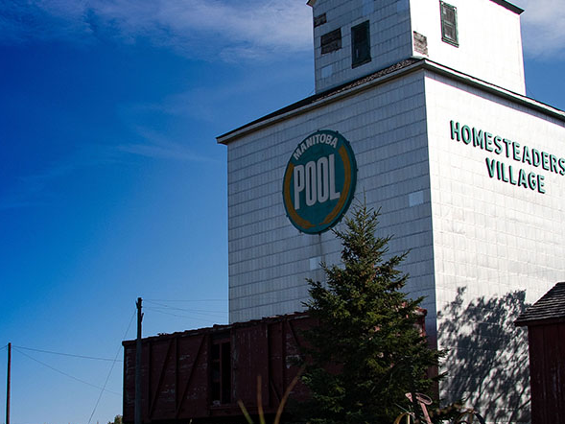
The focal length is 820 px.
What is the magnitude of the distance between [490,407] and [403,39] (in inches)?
418

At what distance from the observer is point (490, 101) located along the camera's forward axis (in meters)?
24.4

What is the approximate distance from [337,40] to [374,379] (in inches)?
501

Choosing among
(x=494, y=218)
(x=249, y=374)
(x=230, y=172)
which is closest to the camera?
(x=249, y=374)

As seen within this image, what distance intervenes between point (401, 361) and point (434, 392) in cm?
134

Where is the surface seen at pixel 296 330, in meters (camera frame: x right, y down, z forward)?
(0.33, 2.74, 18.78)

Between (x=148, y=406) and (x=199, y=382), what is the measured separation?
210cm

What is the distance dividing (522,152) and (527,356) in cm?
600

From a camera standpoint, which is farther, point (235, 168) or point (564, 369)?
point (235, 168)

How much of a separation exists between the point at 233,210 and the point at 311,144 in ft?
11.8

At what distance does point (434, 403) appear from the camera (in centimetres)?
1771

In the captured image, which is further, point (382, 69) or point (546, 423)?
point (382, 69)

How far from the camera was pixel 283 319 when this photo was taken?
1914 centimetres

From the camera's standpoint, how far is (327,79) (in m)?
26.2

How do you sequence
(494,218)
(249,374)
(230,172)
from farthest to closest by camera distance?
(230,172), (494,218), (249,374)

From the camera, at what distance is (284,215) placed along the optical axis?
83.0ft

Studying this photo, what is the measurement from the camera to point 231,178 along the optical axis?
89.3 ft

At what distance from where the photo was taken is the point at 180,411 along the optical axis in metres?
20.8

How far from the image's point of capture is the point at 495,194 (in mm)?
23360

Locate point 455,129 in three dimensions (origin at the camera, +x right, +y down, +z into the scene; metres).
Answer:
(4.71, -2.25, 22.86)

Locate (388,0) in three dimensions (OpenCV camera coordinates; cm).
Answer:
(312, -623, 2484)

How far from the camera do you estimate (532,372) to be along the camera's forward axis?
20.4 m
